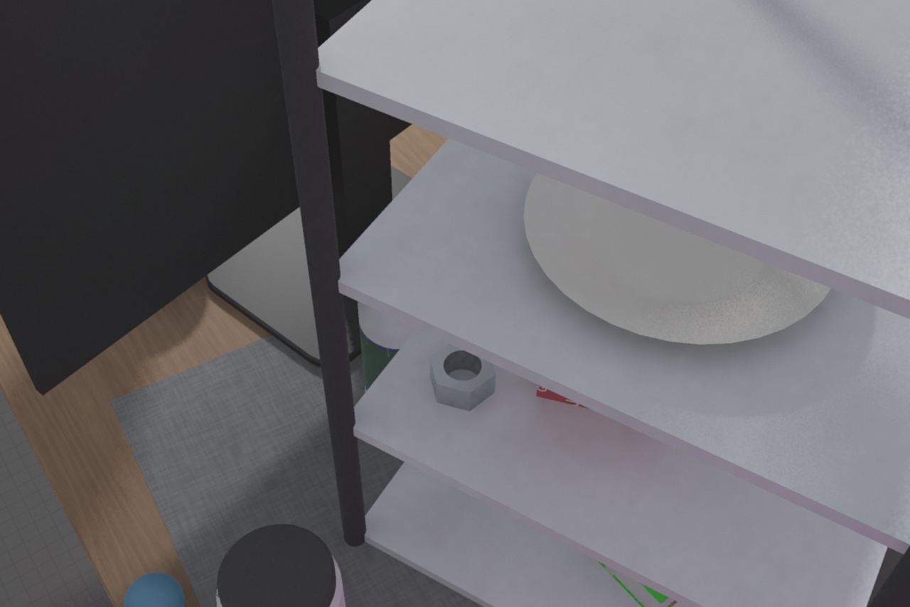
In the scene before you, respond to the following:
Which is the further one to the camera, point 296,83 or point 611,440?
point 611,440

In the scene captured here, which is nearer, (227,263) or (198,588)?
(198,588)

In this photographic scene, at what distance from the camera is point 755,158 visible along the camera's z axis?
1.441 ft

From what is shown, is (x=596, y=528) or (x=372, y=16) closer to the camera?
(x=372, y=16)

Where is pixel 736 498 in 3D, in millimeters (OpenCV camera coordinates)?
(170, 118, 652)

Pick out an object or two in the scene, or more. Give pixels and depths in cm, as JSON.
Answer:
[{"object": "nut", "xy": [458, 389], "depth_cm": 67.8}]

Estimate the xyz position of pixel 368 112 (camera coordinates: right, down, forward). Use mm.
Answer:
(-67, -148, 835)

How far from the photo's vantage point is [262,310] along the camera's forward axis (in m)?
0.925

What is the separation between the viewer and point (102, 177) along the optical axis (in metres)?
0.688

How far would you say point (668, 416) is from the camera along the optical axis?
0.523 metres

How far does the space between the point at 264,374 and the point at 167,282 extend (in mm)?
137

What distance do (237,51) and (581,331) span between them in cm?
32.8

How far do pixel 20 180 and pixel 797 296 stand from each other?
1.464ft

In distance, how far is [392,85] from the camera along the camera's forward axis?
1.534ft

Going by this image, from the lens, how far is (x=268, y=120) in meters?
0.788

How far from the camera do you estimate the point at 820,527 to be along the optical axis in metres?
0.640

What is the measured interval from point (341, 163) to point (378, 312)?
0.134 m

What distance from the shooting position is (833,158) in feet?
1.442
